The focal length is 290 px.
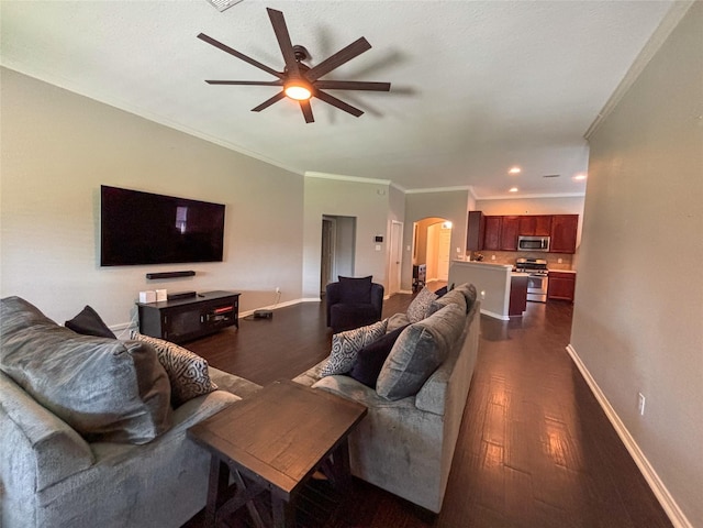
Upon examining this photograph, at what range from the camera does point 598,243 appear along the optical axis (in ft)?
9.74

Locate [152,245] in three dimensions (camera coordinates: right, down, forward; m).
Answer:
(-2.50, -0.23, 3.63)

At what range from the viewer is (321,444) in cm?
108

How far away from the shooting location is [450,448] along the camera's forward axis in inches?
62.4

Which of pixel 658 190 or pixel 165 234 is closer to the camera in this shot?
pixel 658 190

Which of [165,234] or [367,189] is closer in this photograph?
[165,234]

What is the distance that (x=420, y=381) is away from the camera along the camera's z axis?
145 cm

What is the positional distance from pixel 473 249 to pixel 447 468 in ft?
22.9

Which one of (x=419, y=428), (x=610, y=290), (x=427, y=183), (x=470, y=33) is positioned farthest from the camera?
(x=427, y=183)

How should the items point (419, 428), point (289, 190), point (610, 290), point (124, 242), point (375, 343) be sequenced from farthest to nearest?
point (289, 190), point (124, 242), point (610, 290), point (375, 343), point (419, 428)

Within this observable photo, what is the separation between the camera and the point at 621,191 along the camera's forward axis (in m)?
2.45

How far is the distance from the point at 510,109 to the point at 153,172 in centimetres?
425

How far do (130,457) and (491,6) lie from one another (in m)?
2.94

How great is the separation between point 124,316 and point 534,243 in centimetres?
863

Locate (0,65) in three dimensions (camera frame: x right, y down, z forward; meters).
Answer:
(-3.10, -1.75, 2.55)

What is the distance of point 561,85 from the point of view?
103 inches

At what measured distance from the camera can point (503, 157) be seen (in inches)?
186

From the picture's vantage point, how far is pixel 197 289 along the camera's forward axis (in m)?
4.28

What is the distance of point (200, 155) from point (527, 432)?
4846 millimetres

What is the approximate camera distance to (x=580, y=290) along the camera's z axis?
11.4 ft

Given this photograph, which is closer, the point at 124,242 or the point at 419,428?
the point at 419,428

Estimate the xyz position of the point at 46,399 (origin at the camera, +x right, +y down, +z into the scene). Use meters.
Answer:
(-1.09, 0.48, 1.03)

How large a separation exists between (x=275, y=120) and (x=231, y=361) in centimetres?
292
